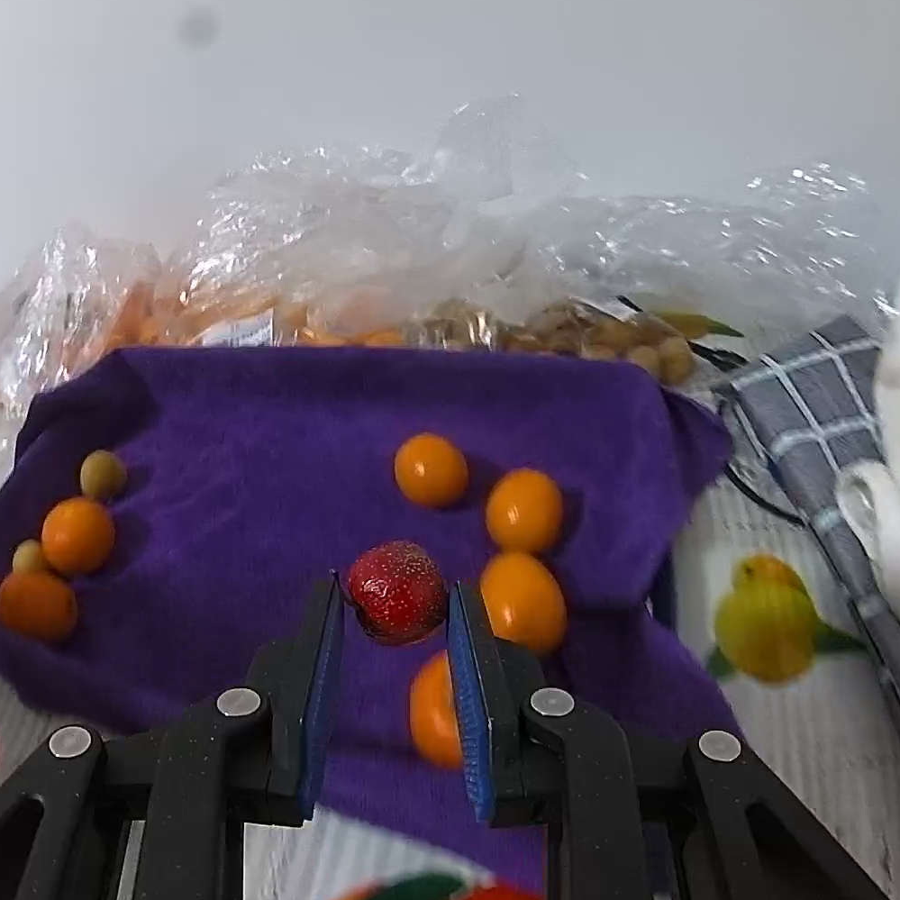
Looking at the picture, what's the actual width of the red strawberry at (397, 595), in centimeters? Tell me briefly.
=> The red strawberry at (397, 595) measures 2.0 cm across.
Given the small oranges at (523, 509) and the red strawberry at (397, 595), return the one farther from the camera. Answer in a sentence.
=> Given the small oranges at (523, 509) and the red strawberry at (397, 595), the farther one from the lens is the small oranges.
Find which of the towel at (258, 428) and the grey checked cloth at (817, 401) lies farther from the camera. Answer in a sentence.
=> Given the towel at (258, 428) and the grey checked cloth at (817, 401), the farther one from the lens is the towel.
